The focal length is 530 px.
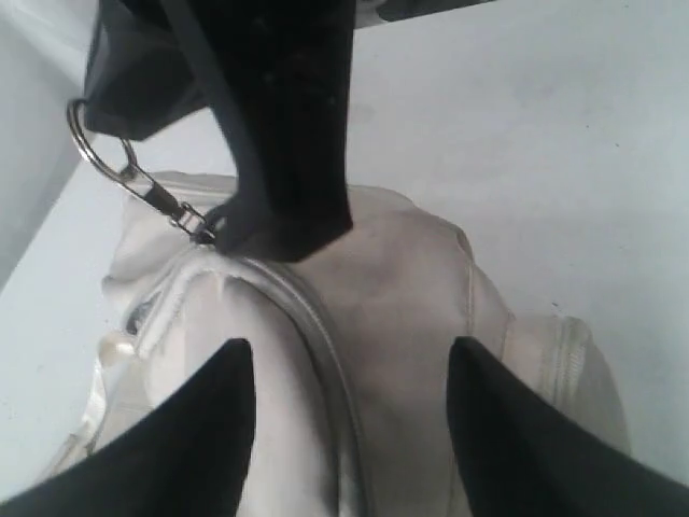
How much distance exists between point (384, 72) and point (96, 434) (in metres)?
0.40

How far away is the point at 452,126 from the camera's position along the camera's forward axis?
0.45 m

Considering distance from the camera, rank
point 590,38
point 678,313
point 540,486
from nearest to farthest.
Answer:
point 540,486
point 678,313
point 590,38

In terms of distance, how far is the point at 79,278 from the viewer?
21.53 inches

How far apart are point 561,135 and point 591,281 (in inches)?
4.90

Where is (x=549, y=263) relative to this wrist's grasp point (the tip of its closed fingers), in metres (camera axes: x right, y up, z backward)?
(0.135, 0.013, -0.232)

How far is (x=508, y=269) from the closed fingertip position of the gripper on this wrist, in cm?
26.5

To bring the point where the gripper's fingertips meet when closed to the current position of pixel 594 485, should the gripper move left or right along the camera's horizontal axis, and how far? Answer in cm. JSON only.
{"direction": "right", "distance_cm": 2.9}

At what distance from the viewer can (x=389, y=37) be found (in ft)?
1.86

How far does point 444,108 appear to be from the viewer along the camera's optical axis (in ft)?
1.54

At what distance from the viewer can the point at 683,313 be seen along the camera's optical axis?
305 mm

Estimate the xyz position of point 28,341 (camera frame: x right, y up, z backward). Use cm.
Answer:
(-30.9, -10.6, -52.6)

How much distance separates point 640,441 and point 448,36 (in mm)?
395

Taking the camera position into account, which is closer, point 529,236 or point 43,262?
point 529,236

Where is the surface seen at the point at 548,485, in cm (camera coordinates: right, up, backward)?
(2.6, -3.2, -6.9)

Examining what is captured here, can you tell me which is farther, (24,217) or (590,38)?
(24,217)

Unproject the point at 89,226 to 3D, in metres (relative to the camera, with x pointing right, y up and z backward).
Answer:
(-0.282, 0.009, -0.595)

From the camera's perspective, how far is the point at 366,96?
520 millimetres

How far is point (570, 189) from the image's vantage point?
1.227 feet

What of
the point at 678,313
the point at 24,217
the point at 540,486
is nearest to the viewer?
the point at 540,486

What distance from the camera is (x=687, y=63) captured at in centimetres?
39.1

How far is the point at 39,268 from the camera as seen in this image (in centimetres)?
59.3

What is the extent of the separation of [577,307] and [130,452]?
1.012 feet

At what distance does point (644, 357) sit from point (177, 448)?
29.7 centimetres

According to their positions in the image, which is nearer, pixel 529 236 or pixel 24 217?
pixel 529 236

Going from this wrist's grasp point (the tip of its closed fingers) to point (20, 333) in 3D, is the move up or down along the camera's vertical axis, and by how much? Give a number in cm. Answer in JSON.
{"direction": "down", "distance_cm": 6.8}

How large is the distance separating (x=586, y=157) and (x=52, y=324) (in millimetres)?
500
